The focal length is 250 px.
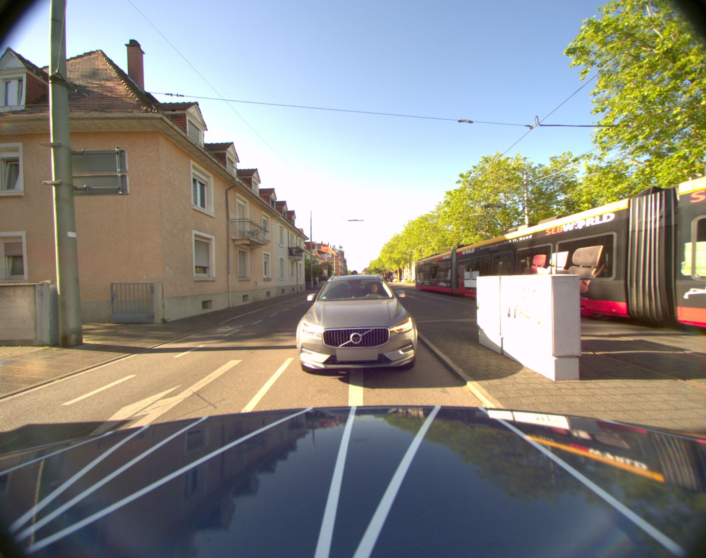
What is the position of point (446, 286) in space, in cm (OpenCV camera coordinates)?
(679, 34, 1822)

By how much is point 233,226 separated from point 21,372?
35.9ft

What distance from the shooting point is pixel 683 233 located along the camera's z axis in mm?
5212

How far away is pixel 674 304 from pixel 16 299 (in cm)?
1479

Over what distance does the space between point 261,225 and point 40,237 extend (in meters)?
11.2

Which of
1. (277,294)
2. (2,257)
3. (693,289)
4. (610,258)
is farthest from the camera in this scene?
(277,294)

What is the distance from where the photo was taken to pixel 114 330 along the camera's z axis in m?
8.48

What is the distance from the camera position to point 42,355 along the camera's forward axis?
5.60 m

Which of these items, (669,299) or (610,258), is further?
(610,258)

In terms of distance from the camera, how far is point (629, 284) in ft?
19.9

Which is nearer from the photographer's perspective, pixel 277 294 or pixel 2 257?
pixel 2 257

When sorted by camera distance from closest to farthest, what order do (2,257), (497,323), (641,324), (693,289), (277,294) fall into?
(497,323)
(693,289)
(641,324)
(2,257)
(277,294)

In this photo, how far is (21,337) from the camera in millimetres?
5798

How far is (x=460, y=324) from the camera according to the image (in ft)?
26.2

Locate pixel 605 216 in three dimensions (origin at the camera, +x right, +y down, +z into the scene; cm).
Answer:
(679, -177, 670)

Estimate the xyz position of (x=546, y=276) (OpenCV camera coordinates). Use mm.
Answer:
(6778, -201, 8749)

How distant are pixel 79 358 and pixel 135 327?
360 cm

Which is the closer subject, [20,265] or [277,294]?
[20,265]

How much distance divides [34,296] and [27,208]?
6549mm

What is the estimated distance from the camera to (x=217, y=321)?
10277 mm

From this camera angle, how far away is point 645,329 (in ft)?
21.9

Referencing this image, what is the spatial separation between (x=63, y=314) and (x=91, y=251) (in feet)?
15.7

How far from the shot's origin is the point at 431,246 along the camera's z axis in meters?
48.8
